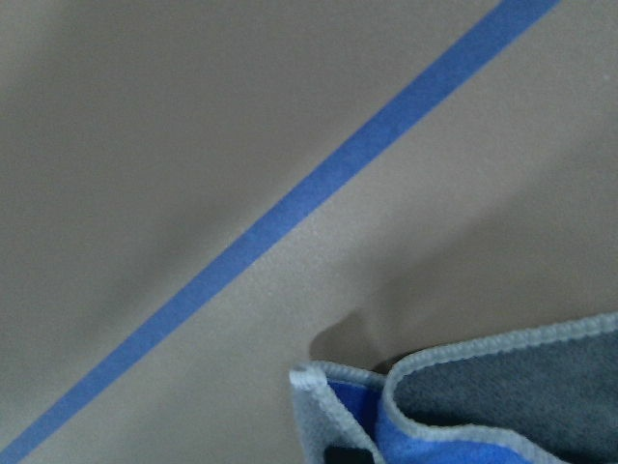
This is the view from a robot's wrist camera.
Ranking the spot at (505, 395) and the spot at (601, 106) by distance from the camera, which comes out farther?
The spot at (505, 395).
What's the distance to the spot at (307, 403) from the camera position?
14.6cm.
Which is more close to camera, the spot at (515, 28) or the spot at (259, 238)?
The spot at (515, 28).
